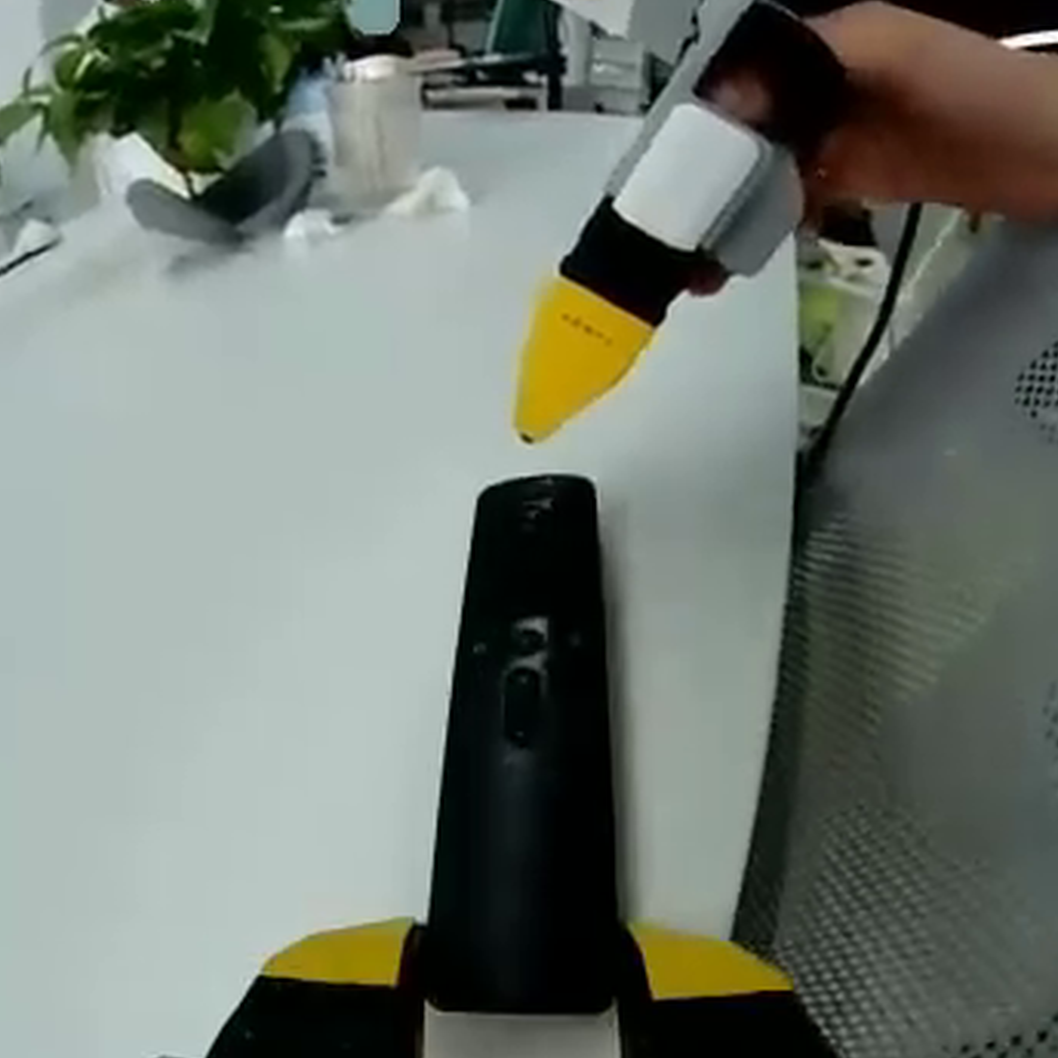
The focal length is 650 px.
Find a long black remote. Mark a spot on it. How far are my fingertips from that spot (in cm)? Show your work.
Where the fingertips would meet: pixel (519, 853), depth: about 12.4 cm
Long black remote: pixel (521, 933), depth: about 10.3 cm
Forward = object depth - fingertip depth = 10.3 - 12.4 = -2.1 cm
Right of the fingertips: about 0.1 cm
Down from the fingertips: about 0.7 cm
Total distance = sqrt(forward^2 + right^2 + down^2) = sqrt((-2.1)^2 + 0.1^2 + 0.7^2) = 2.2 cm
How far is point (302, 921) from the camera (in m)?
0.124
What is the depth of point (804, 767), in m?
0.169
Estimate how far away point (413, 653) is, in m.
0.174
